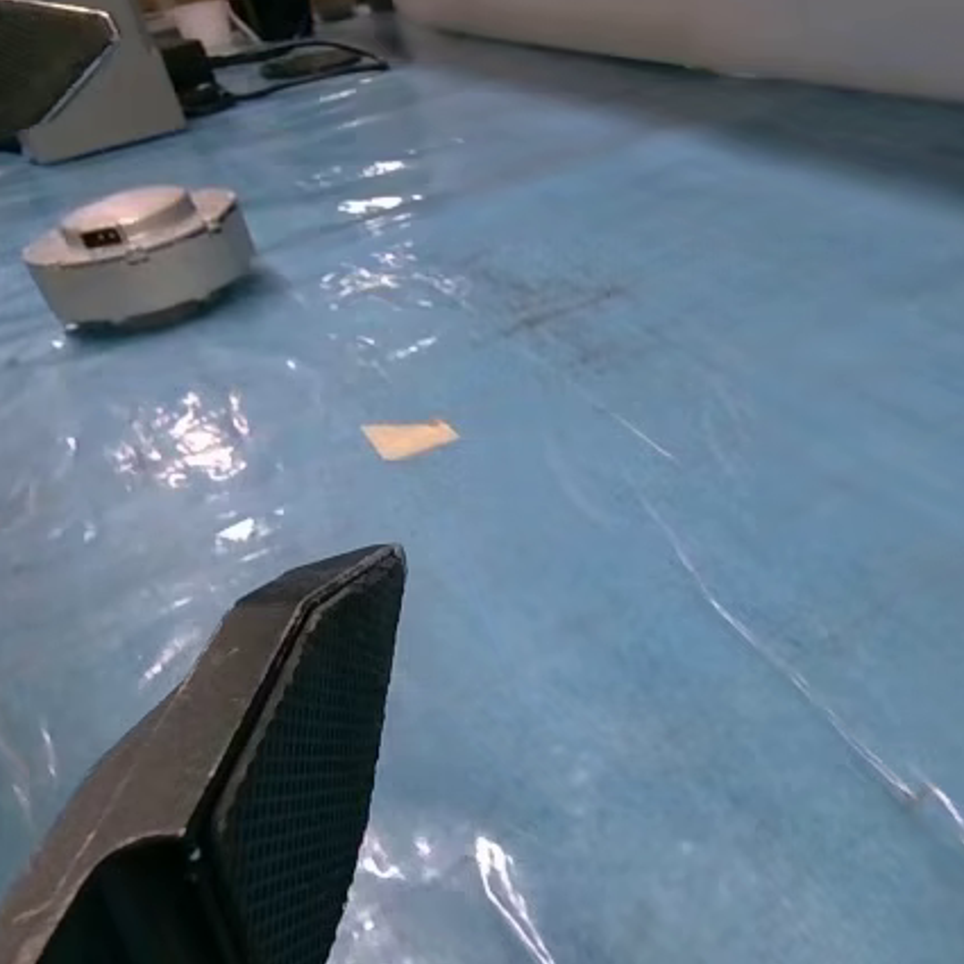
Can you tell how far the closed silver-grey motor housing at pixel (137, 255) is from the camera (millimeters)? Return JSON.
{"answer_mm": 371}
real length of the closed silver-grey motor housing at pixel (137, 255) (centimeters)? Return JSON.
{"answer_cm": 9.0}
